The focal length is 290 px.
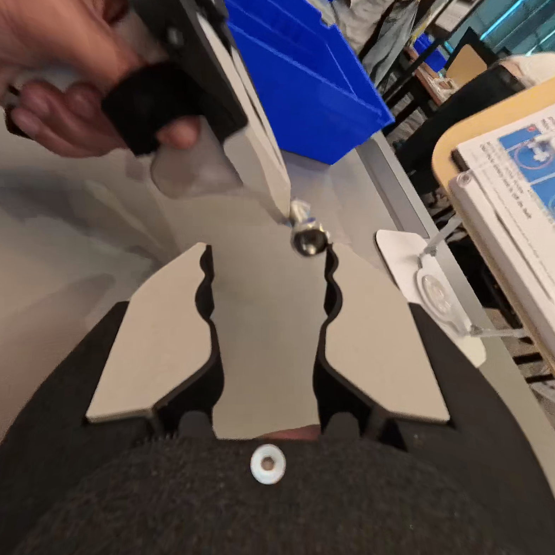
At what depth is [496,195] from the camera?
0.996ft

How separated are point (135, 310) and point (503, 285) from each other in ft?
1.126

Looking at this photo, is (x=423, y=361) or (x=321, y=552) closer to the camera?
(x=321, y=552)

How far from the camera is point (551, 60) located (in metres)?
1.266

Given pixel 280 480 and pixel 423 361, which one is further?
pixel 423 361

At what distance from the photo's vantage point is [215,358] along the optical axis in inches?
2.89

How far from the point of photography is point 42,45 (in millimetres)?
101

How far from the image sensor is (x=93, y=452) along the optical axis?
0.055m

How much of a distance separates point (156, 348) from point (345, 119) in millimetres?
363

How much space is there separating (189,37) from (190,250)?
0.073 metres

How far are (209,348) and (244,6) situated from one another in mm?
484

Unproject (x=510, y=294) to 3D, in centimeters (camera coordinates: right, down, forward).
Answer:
(23.1, 1.6, 29.0)

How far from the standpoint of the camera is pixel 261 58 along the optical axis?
0.240 m

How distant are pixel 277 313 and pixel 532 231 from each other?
267 mm

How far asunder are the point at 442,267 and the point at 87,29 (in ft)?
1.849

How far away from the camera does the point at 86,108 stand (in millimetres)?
125

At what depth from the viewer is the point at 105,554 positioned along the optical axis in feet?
0.134

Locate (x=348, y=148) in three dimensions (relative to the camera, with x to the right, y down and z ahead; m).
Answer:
(0.102, -0.187, 0.409)

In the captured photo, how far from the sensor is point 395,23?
106.4 cm

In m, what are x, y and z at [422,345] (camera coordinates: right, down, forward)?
(0.039, 0.018, 0.078)
